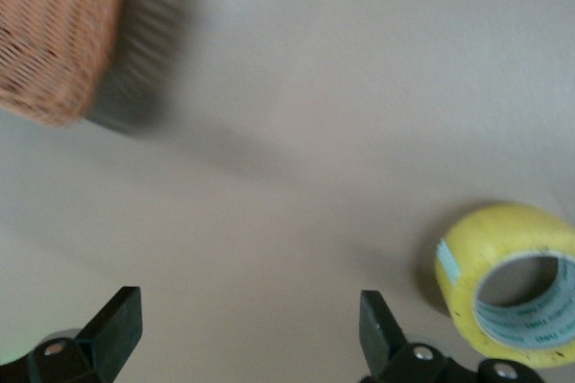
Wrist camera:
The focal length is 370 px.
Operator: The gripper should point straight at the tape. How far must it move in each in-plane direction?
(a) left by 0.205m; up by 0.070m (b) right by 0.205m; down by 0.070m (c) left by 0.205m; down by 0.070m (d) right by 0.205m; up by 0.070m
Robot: b
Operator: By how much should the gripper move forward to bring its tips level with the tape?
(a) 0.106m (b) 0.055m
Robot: a
